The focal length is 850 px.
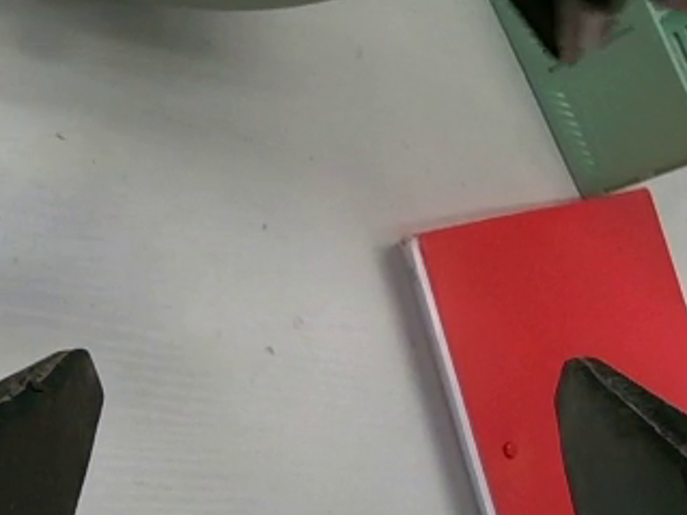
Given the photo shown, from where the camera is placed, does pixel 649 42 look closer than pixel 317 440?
No

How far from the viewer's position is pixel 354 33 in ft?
1.443

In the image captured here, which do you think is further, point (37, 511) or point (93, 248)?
point (93, 248)

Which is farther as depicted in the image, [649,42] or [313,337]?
[649,42]

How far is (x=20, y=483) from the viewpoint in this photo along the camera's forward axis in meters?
0.119

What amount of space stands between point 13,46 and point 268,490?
0.203m

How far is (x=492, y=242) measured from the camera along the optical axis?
442 mm

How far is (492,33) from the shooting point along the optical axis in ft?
1.671

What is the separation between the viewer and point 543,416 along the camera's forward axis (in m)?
0.436

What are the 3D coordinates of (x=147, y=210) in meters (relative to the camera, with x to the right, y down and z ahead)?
(-0.080, -0.019, 0.347)

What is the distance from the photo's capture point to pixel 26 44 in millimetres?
333

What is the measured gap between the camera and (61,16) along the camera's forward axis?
1.132 ft

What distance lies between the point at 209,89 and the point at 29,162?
0.299 ft

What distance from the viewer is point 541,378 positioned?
0.442 meters

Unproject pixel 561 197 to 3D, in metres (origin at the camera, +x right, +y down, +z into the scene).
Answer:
(0.132, -0.036, 0.512)

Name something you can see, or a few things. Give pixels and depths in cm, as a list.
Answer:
- red folder [576,337]: 47.1 cm

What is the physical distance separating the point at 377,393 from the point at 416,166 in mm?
124

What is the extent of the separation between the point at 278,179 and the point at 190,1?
0.087 meters
